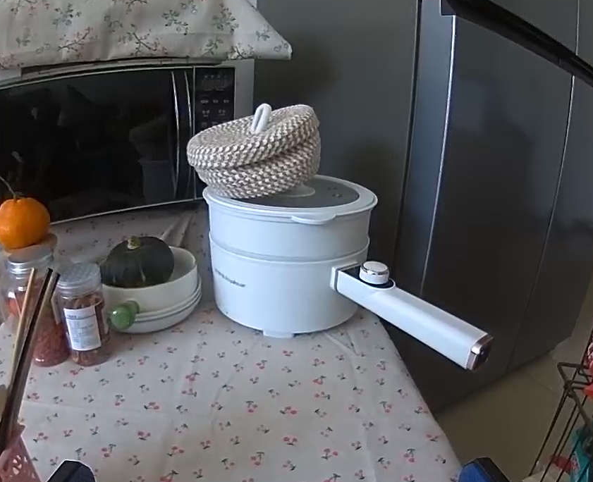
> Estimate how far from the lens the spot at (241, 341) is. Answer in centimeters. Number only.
55.7
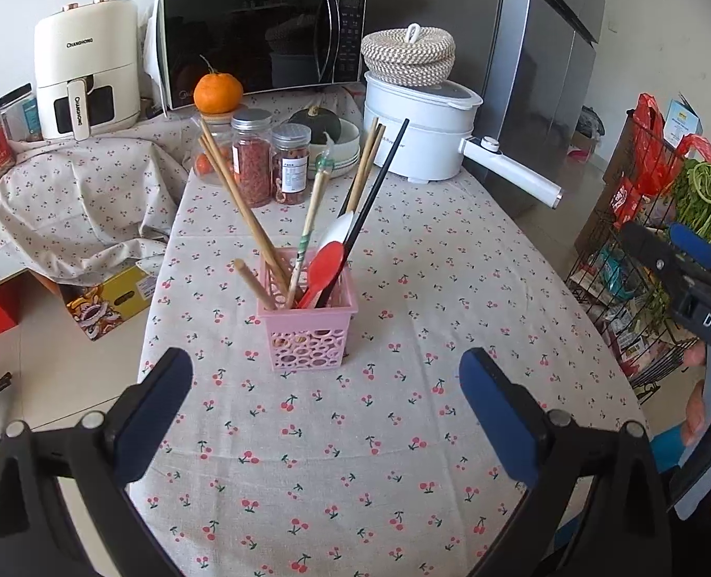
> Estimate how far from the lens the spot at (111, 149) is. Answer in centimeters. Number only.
42.8
